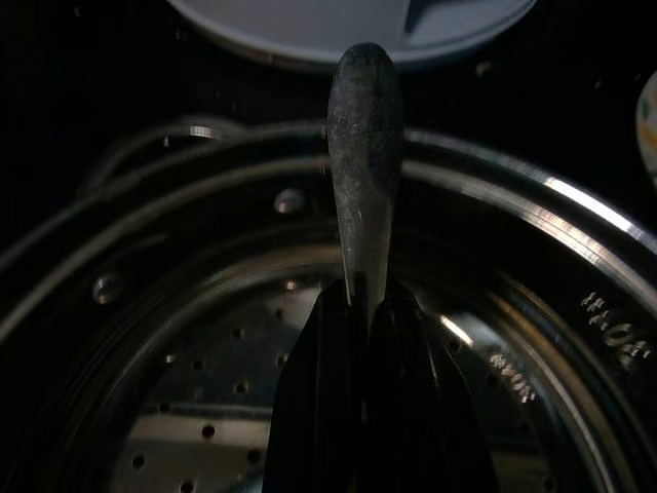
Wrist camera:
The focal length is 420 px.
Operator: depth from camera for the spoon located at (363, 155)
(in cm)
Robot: 10.3 centimetres.
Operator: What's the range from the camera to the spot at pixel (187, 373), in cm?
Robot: 15.4 centimetres.
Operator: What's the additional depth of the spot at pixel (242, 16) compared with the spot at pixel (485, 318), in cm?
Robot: 5.9 centimetres.
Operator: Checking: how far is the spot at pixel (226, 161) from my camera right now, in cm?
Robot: 13.4 centimetres.
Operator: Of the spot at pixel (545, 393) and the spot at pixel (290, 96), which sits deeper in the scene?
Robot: The spot at pixel (290, 96).
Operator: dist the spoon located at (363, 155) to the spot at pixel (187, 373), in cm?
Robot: 10.7 centimetres.
